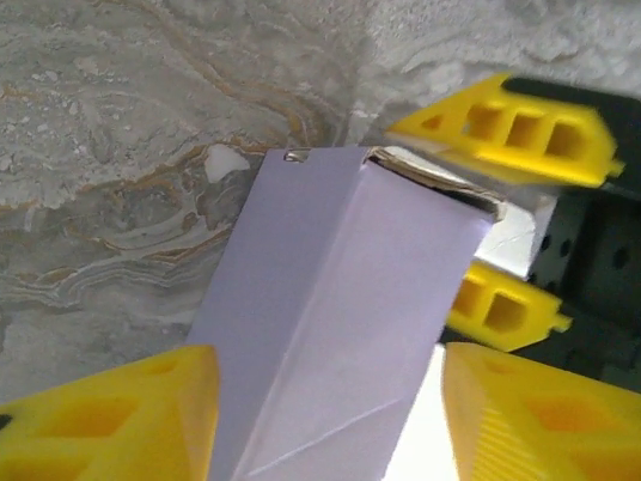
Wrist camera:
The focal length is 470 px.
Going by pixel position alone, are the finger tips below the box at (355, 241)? Yes.
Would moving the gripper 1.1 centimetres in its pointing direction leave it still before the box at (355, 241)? Yes.
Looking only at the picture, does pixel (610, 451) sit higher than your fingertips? No.
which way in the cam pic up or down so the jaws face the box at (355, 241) Up.
